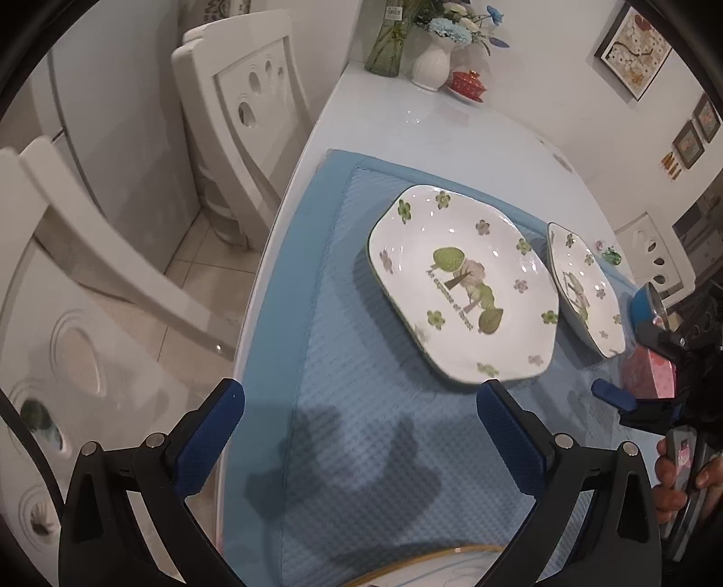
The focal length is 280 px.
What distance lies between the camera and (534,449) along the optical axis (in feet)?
0.20

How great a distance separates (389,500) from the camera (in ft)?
0.47

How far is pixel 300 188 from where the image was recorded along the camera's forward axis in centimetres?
25.3

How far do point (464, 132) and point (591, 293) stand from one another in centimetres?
37.6

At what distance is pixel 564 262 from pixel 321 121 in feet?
1.30

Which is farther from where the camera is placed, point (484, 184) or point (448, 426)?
point (484, 184)

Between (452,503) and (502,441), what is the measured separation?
0.374ft

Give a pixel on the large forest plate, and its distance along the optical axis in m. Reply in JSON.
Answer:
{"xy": [461, 289], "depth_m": 0.229}

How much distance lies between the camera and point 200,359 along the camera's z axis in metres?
0.81

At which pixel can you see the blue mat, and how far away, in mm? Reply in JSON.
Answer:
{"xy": [362, 452], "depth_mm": 155}

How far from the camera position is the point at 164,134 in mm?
594

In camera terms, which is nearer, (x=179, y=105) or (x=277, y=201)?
(x=277, y=201)

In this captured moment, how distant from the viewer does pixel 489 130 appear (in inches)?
19.85

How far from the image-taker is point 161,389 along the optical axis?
0.20 m

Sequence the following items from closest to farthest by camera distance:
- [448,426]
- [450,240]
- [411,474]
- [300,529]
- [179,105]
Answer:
[300,529], [411,474], [448,426], [450,240], [179,105]

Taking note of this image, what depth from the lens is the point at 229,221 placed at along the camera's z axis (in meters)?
0.96

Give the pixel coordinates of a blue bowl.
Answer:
[644, 305]

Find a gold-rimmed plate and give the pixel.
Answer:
[429, 571]

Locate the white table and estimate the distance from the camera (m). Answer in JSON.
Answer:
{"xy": [407, 118], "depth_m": 0.412}

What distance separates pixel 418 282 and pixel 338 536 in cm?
19.6

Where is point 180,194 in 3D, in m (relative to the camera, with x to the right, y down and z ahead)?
(-0.683, -0.400, 0.850)

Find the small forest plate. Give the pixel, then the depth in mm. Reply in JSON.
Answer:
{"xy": [583, 289], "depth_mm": 289}

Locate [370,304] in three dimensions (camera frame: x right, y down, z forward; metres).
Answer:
(0.009, 0.004, 0.205)
